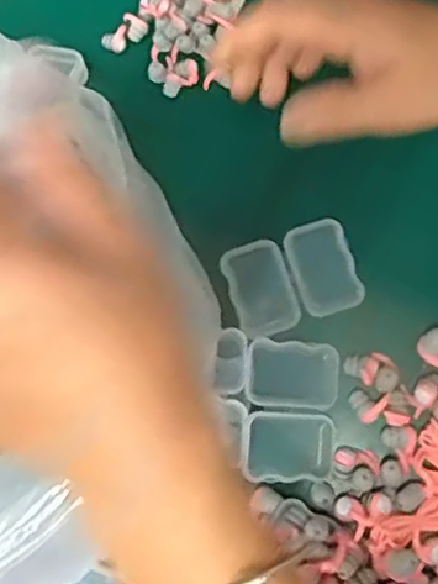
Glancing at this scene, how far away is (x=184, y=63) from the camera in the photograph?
44.6 centimetres

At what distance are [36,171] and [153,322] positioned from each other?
0.06 m

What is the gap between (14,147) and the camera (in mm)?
237

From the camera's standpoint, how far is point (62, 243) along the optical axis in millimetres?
213

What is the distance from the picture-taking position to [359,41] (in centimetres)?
30.4

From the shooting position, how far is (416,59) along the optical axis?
29.8 cm

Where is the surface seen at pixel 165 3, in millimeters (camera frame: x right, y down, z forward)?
(-31, -179, 446)

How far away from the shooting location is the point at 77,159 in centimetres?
24.2

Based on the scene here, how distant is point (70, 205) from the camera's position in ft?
0.74

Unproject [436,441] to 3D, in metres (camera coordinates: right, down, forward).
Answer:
(0.122, 0.083, 0.388)

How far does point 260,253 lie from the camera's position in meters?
0.43

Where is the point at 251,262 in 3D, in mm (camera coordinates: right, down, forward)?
(20, -18, 426)

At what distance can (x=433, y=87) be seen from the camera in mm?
301

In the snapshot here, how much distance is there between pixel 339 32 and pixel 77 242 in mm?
164
